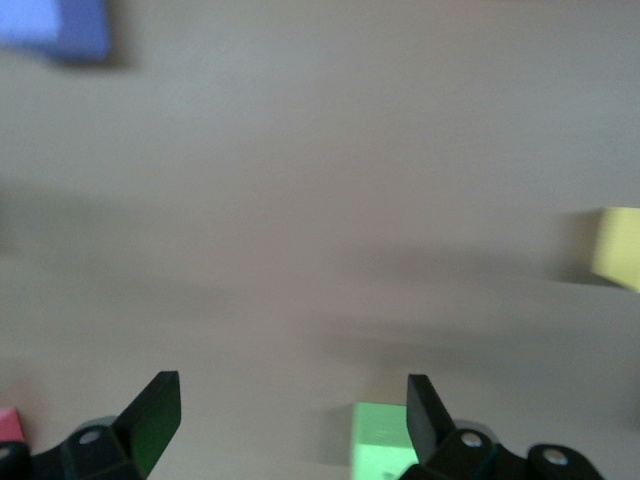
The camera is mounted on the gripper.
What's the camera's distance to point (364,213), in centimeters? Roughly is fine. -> about 35 centimeters
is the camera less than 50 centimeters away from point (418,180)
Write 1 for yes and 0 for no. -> 1
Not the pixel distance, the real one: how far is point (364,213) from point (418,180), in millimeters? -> about 55 millimeters
